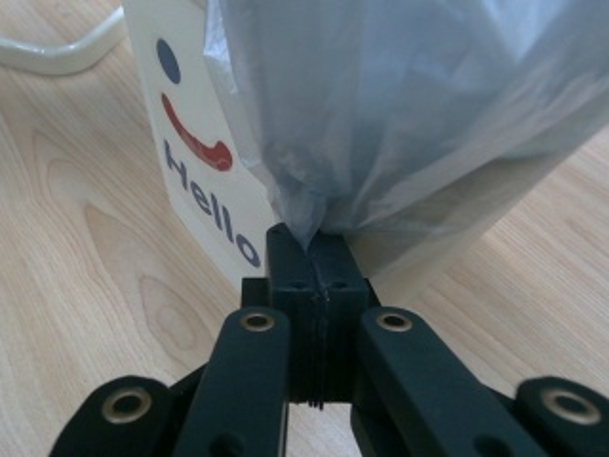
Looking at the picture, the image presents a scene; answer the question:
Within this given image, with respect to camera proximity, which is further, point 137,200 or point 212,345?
point 137,200

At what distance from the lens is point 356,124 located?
84 millimetres

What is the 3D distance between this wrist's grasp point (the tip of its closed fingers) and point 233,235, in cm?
6.3

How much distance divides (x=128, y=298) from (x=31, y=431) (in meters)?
0.066

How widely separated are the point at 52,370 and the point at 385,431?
16.3 centimetres

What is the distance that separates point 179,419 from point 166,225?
0.575 feet

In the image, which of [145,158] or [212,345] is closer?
[212,345]

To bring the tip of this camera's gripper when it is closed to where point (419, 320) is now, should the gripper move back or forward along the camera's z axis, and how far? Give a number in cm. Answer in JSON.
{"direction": "back", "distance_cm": 4.0}

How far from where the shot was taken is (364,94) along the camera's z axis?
80 mm

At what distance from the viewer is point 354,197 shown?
9.6cm

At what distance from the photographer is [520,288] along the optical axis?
23.6 cm

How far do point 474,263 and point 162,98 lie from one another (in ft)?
0.608

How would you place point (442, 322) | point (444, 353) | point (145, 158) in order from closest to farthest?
point (444, 353) → point (442, 322) → point (145, 158)

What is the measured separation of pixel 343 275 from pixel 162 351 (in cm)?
12.9

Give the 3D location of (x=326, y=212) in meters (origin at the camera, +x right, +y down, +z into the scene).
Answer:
(0.005, -0.004, 0.102)

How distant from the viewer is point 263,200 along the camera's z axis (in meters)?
0.119

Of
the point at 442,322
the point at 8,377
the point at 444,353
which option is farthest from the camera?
the point at 442,322

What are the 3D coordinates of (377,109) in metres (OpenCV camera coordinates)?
(0.014, -0.023, 0.082)

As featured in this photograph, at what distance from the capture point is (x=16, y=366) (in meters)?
0.167

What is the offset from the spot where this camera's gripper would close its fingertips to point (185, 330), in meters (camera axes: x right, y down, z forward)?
(-0.053, 0.041, 0.077)

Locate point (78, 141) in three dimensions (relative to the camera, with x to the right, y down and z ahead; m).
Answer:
(-0.139, -0.054, 0.242)

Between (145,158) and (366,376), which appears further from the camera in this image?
(145,158)

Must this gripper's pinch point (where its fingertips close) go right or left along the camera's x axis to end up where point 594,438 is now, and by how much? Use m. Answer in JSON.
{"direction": "right", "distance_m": 0.036}

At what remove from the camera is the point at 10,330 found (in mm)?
175

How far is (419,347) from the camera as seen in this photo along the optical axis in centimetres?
6.6

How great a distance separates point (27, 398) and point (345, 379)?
0.503ft

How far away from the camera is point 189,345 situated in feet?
0.612
